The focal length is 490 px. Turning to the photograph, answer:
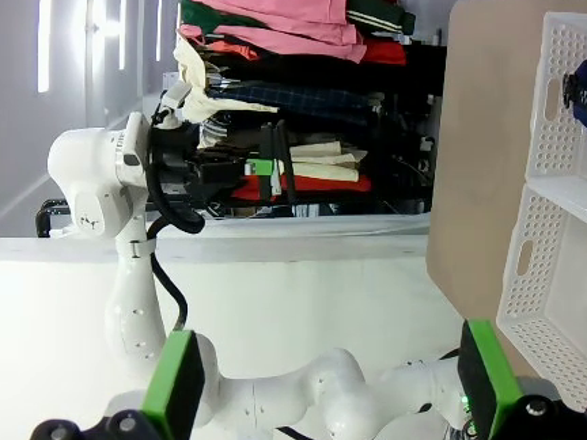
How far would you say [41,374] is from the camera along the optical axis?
209.2 centimetres

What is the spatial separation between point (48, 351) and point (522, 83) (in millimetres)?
2203

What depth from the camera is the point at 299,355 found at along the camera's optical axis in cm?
221.2

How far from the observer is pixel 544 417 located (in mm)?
91

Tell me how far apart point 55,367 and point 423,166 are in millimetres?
2500

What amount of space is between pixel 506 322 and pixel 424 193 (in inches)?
83.33

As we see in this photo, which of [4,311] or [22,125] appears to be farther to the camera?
[22,125]

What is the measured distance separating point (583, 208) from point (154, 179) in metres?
0.55

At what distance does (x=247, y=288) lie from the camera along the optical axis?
82.14 inches

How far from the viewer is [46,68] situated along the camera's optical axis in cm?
290.3

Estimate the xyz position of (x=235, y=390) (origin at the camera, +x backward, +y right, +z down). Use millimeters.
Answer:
(-941, -117, 340)

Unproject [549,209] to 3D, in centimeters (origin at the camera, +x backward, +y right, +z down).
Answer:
(-58.1, 33.2, -1.0)

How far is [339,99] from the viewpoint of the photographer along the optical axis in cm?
181.7

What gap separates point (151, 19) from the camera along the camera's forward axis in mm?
5537

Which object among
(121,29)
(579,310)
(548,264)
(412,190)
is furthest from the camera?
(121,29)

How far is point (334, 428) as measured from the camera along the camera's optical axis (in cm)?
94.7

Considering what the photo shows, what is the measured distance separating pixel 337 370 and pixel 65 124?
10.399 feet

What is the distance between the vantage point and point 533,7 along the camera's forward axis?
0.62m

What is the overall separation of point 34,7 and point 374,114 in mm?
2226

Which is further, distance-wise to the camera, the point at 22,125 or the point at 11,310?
the point at 22,125

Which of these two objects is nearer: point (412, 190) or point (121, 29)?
point (412, 190)

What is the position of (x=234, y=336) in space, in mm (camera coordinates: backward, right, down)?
(-2143, -265, 516)

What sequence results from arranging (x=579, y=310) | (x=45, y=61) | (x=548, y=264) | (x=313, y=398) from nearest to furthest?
(x=579, y=310) < (x=548, y=264) < (x=313, y=398) < (x=45, y=61)
